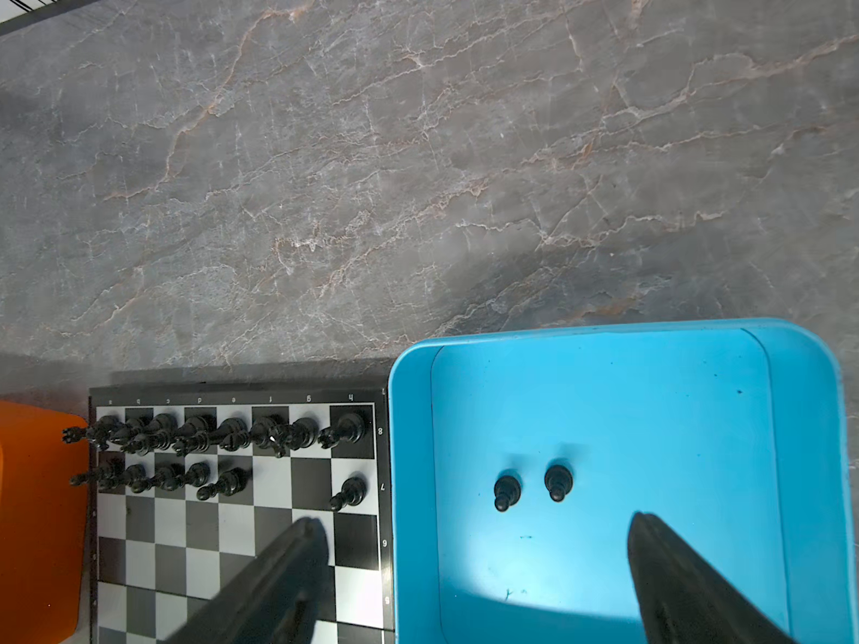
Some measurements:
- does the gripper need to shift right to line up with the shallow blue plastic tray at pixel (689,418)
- yes
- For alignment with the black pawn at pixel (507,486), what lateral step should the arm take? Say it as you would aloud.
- two centimetres to the right
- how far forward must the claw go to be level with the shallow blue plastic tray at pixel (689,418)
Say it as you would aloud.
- nine centimetres
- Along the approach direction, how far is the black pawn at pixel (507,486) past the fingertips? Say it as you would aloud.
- nine centimetres
